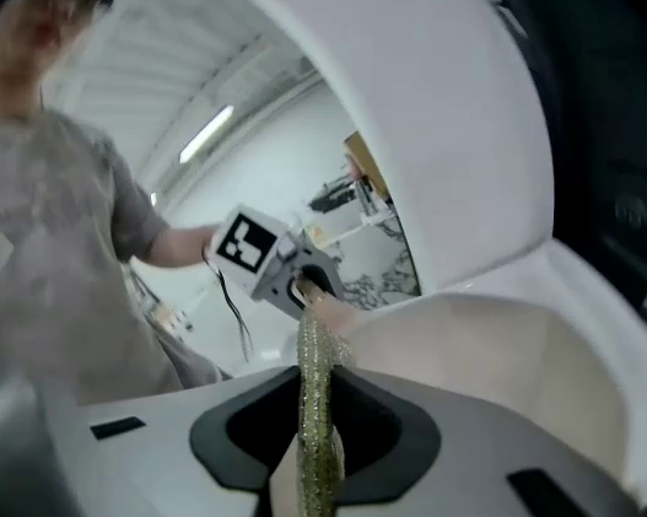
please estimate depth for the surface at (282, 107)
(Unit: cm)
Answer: 267.8cm.
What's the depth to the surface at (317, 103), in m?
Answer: 2.663m from the camera.
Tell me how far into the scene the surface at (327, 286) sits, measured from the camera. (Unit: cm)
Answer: Roughly 26.9cm.
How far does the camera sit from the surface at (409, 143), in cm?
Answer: Estimated at 20.1cm.
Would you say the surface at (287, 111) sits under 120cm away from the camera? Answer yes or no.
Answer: No
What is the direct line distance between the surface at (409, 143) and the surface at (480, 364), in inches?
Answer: Looks like 10.6in.
